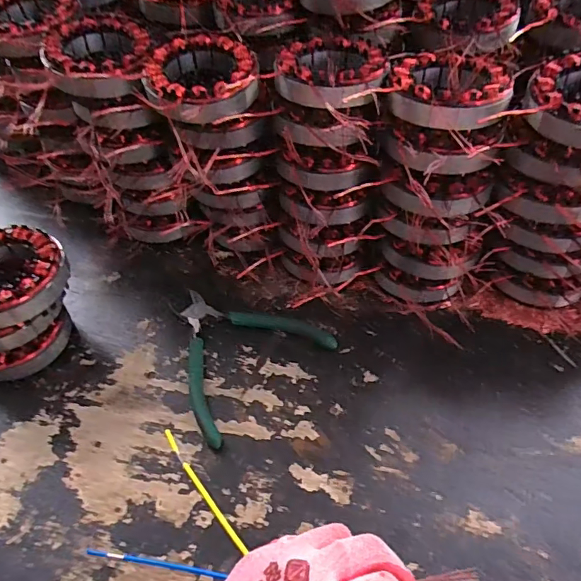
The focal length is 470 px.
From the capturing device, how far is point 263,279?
18.12 inches

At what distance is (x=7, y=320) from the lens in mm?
338

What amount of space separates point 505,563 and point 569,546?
45 millimetres

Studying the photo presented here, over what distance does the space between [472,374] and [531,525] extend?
0.375ft

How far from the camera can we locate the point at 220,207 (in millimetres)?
429

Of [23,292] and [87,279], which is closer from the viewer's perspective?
[23,292]

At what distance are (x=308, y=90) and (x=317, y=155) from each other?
0.178 feet

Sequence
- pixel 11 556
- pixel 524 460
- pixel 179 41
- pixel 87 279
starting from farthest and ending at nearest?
pixel 87 279 → pixel 179 41 → pixel 524 460 → pixel 11 556

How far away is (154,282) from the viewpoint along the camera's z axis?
459mm

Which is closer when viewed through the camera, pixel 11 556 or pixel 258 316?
pixel 11 556

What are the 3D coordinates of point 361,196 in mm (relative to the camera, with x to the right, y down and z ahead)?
(60, -80, 401)

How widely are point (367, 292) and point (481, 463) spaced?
0.581ft

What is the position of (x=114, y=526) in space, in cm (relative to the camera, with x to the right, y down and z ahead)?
(-11.9, 15.9, 31.8)

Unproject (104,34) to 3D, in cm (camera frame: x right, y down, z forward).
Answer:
(-15.7, -21.7, 40.0)

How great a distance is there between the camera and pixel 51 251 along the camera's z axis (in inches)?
14.01

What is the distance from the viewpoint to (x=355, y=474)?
339 mm

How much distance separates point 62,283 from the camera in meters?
0.360

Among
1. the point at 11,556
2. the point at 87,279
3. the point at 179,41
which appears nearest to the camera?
the point at 11,556

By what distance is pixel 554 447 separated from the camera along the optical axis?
34.9 centimetres

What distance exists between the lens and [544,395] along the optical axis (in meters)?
0.376

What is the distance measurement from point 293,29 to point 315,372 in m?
0.317

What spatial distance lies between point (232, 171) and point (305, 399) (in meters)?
0.199
